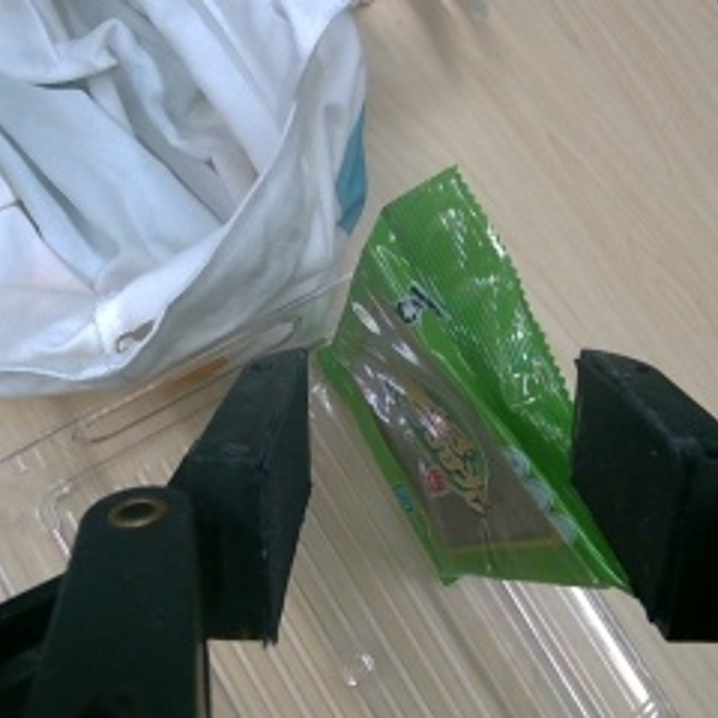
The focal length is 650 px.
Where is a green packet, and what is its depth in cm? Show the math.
Position in the image: (435, 360)
Edges: (374, 230), (549, 581)
Span in the image = √((549 − 374)² + (581 − 230)²) = 392 px
Real span ≈ 11.1 cm
Depth = focal length × real span / span in the image = 650 × 11.1 / 392 = 18.4 cm
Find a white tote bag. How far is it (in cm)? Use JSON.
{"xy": [64, 186], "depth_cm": 27.1}
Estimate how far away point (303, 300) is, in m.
0.22
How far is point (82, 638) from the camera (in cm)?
5.2
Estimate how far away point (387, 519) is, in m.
0.29
